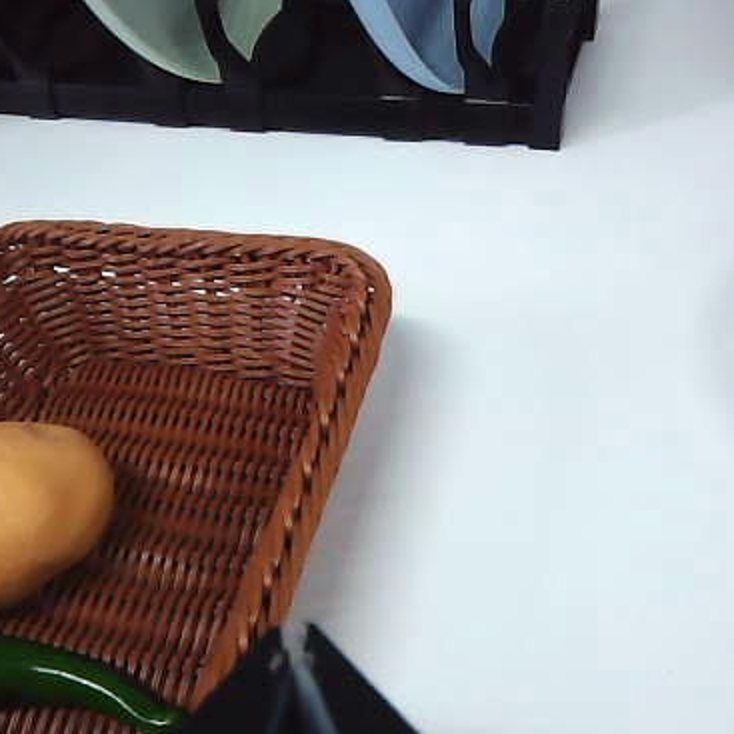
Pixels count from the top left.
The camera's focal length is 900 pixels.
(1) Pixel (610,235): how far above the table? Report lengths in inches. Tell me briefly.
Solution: It's 0.0 inches up.
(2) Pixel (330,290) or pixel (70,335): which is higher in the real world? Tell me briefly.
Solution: It's pixel (330,290).
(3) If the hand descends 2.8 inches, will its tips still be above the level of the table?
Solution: yes
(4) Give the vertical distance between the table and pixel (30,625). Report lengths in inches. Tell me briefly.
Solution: It's 0.7 inches up.
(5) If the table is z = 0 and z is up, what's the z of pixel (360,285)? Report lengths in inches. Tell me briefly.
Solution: Its height is 2.6 inches.
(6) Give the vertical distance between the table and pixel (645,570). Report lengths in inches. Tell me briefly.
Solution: Its height is 0.0 inches.
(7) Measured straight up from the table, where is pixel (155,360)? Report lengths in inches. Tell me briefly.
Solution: It's 0.6 inches up.
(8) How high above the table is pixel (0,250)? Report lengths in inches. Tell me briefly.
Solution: It's 2.5 inches up.
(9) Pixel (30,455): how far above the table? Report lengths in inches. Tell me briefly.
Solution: It's 2.7 inches up.
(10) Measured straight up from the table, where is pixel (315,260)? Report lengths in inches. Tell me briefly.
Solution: Its height is 2.6 inches.
